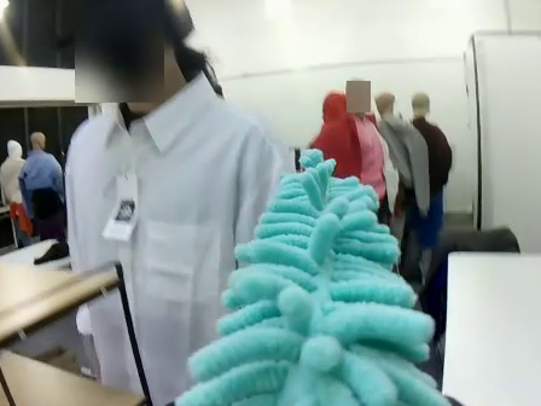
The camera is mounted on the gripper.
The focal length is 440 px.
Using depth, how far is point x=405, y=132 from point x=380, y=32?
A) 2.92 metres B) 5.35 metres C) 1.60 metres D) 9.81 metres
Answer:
A) 2.92 metres
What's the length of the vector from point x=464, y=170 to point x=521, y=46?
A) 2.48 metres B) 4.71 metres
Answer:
A) 2.48 metres
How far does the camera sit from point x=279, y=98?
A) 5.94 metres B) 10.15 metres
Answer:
A) 5.94 metres
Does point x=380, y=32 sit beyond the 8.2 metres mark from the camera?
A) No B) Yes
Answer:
A) No
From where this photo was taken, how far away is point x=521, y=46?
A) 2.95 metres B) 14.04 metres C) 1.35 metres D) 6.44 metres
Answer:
A) 2.95 metres
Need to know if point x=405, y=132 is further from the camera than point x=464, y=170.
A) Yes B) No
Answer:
B) No
